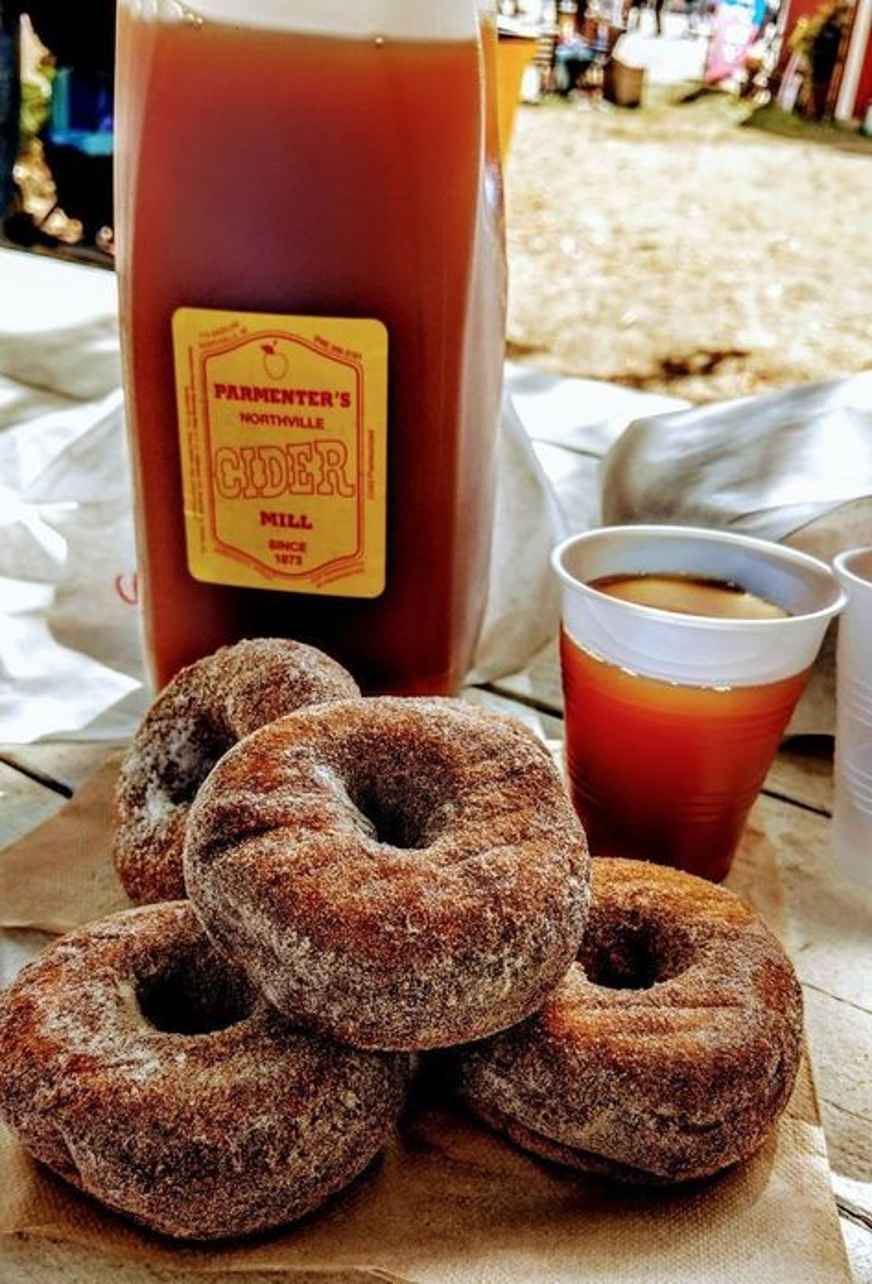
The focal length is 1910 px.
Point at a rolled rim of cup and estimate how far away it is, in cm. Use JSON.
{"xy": [684, 631], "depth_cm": 49.0}
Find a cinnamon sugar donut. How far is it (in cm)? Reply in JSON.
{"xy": [391, 867], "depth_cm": 40.9}
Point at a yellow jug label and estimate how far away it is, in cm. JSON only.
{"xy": [284, 449], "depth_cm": 53.2}
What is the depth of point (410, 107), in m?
0.49
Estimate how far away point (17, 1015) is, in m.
0.42
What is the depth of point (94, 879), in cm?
50.6
